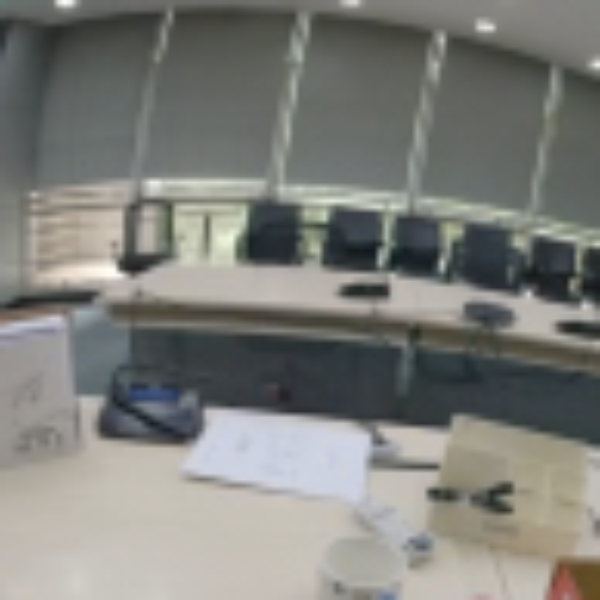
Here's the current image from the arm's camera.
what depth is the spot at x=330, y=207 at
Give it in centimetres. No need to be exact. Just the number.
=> 502
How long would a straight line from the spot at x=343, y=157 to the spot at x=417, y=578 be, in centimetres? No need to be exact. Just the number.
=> 513
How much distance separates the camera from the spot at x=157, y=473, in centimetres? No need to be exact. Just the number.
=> 83
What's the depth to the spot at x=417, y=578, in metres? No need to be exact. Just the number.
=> 0.60
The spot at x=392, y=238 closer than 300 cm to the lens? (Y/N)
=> N
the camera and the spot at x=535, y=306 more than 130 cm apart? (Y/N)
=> Y
